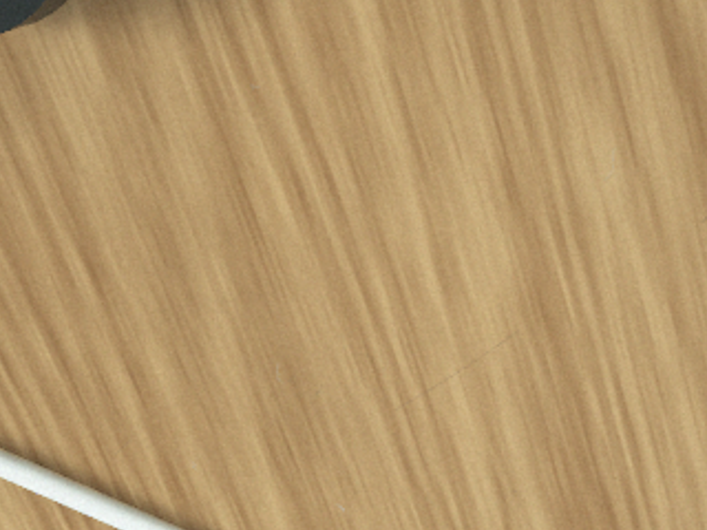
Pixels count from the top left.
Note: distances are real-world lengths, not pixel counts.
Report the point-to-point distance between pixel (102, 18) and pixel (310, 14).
1.4 in.
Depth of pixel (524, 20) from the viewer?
7.4 in.
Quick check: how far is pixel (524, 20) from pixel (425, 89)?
0.8 in.
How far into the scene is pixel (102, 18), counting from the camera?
7.2 in.
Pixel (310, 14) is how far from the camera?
7.3 in.
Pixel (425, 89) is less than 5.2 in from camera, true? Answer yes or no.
No.
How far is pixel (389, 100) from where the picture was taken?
7.5 in.
